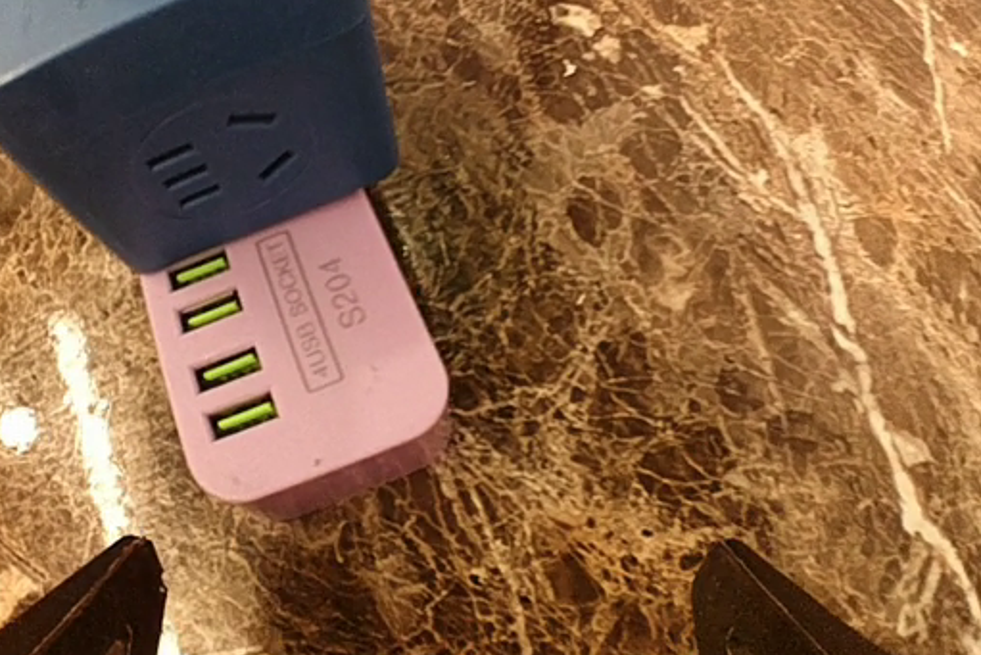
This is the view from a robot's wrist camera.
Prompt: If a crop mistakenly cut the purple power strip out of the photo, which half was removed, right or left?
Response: Left.

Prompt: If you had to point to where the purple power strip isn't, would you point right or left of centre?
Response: Right.

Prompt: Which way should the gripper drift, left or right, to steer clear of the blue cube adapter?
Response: Right.

